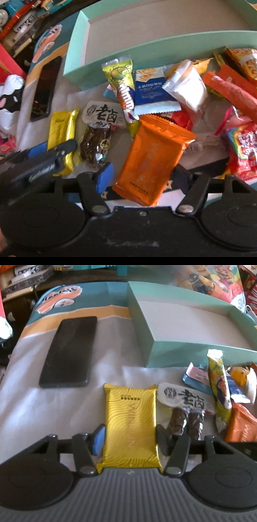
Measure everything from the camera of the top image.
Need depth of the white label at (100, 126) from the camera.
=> 0.208 m
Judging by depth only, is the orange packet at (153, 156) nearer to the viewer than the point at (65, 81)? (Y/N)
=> Y
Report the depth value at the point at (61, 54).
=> 0.323 m
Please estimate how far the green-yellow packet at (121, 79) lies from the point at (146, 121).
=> 0.060 m
